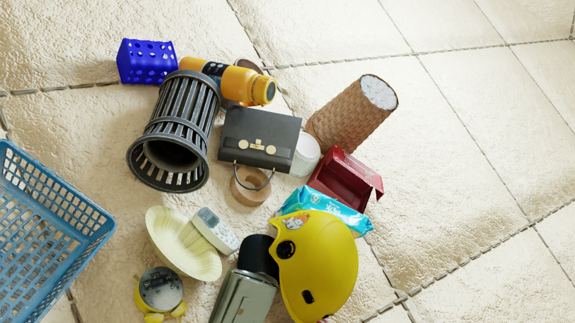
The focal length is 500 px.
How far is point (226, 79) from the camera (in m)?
1.106
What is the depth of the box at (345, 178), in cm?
125.6
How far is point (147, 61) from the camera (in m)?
1.105
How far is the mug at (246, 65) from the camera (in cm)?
123.6
